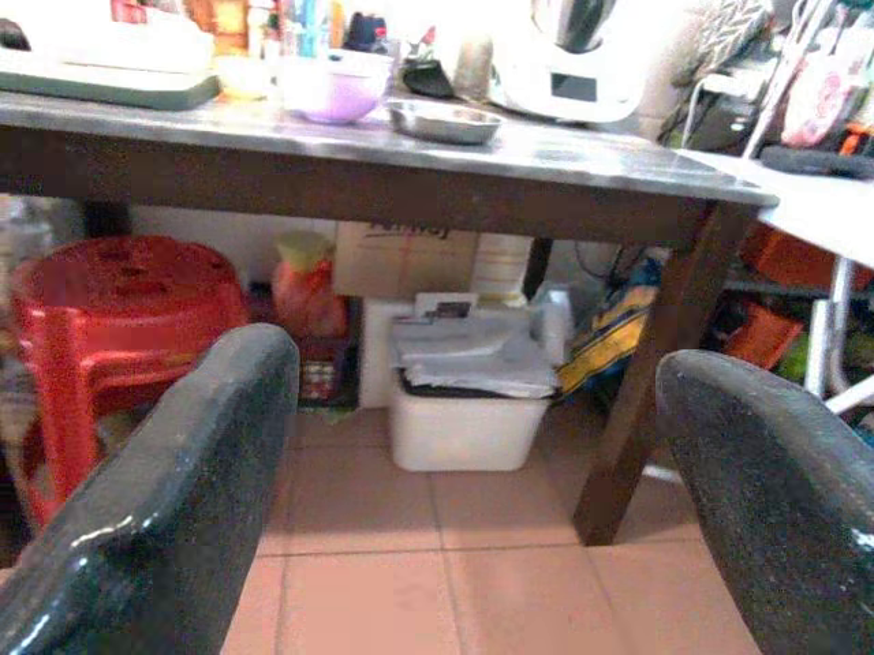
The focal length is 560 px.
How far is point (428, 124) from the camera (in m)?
0.652
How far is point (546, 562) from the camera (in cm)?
103.7
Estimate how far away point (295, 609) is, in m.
0.901
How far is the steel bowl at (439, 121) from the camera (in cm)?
67.9
